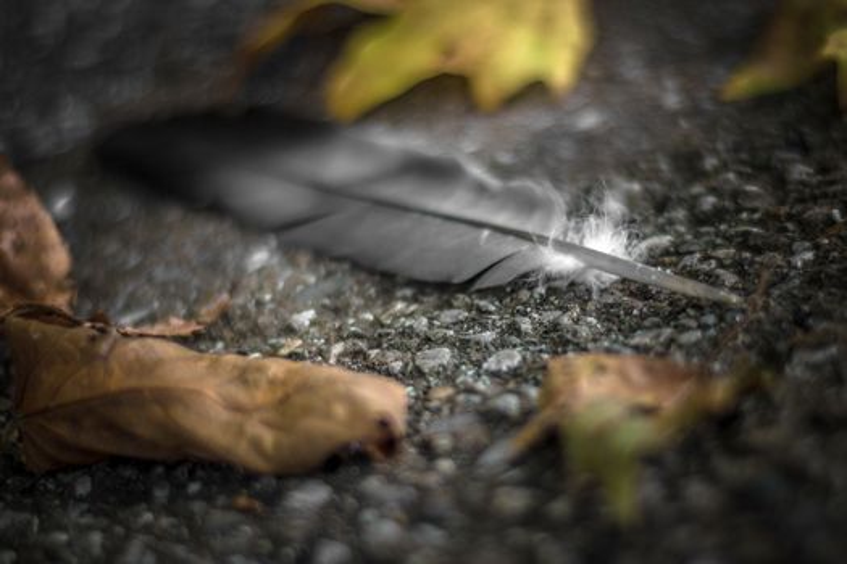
**Question:** So which is further, the feather shaft seen at x=367, y=200 or the yellow maple leaf seen at x=623, y=416?
**Answer:** The feather shaft

**Question:** What is the true 3D distance from the feather shaft seen at x=367, y=200 to the yellow maple leaf seen at x=623, y=416? No need to be exact.
**Answer:** Around 10 cm

